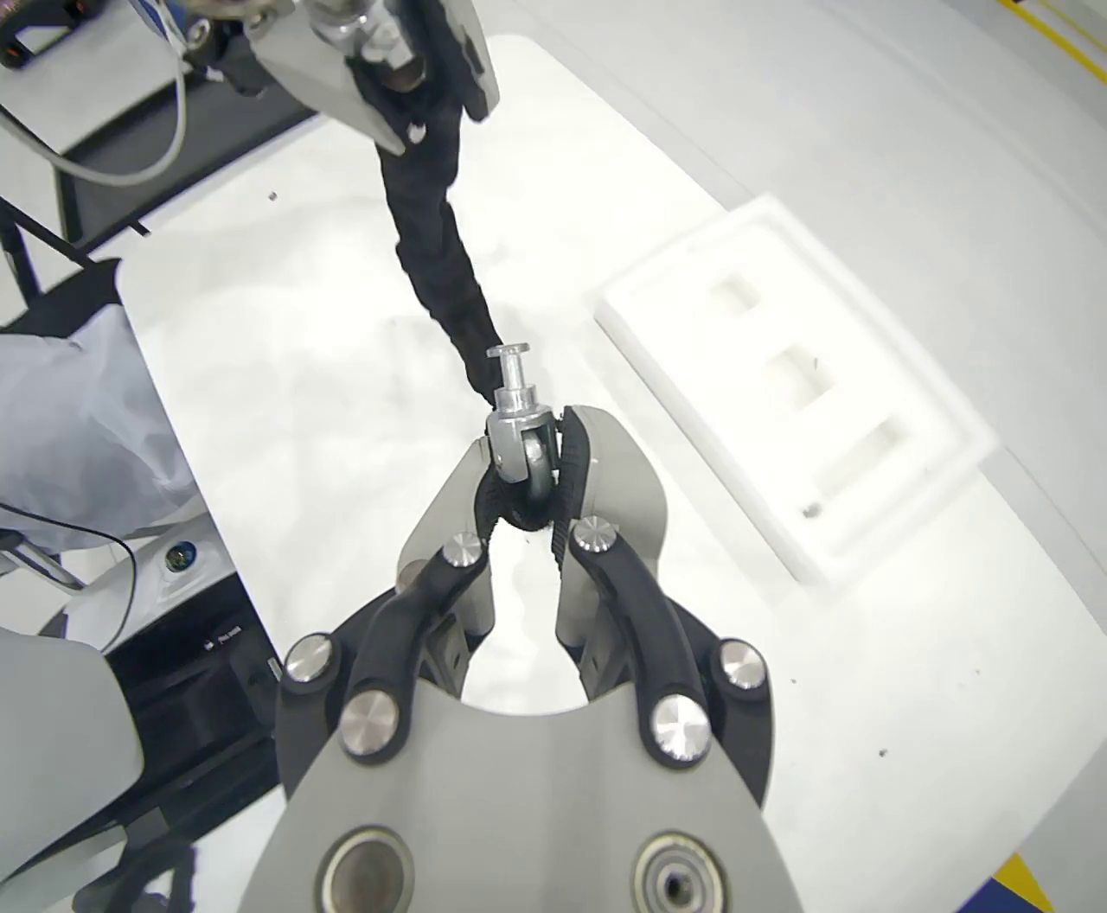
Q1. Picture-wise, does getting the metal clevis to the white moulded tray at (675, 276) require moving it down or up?
A1. up

Q2. The white moulded tray at (675, 276) doesn't move, so does the metal clevis have to travel farther from the camera or closer to the camera to get to it?
A2. farther

